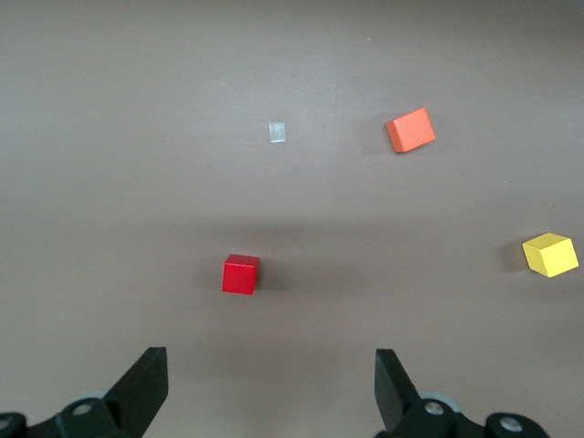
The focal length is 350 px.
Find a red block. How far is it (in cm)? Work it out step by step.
Position in the image: (240, 268)
Edge pixels: (238, 293), (242, 256)
Span in the image = √((242 - 238)² + (293 - 256)²) = 37 px
Real span ≈ 5.9 cm
Distance from the camera = focal length × real span / span in the image = 350 × 5.9 / 37 = 55.8 cm
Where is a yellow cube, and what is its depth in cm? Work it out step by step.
Position in the image: (550, 253)
Edge pixels: (542, 234), (558, 274)
Span in the image = √((558 - 542)² + (274 - 234)²) = 43 px
Real span ≈ 6.7 cm
Distance from the camera = focal length × real span / span in the image = 350 × 6.7 / 43 = 54.5 cm
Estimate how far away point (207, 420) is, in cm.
64.9
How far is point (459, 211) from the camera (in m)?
0.578
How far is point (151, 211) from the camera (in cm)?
57.6
